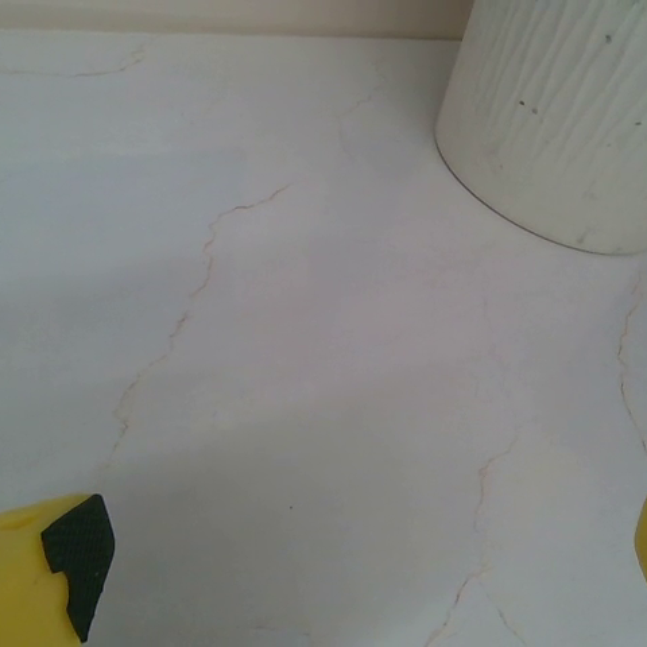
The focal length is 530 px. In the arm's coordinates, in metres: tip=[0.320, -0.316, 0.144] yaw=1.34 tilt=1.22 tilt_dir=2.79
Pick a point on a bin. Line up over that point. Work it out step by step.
Bin: pixel (612, 121)
Where the gripper would land: below the image
Gap right in the image ≈ 0.163 m
Gap up in the image ≈ 0.272 m
Image right, in the arm's axes = (cos(yaw), sin(yaw)) = (cos(1.34), sin(1.34)) = (0.229, 0.973)
Image up, in the arm's axes = (-sin(yaw), cos(yaw)) = (-0.973, 0.229)
Move = gap right · image right + gap up · image up = 0.163 · (0.229, 0.973) + 0.272 · (-0.973, 0.229) = (-0.227, 0.221) m
Target = tip + move = (0.320, -0.316) + (-0.227, 0.221) = (0.093, -0.095) m
Length of the move = √((-0.227)² + 0.221²) = 0.317 m
Lined up to begin with (within 0.02 m)? 0.317 ≥ 0.02, so no
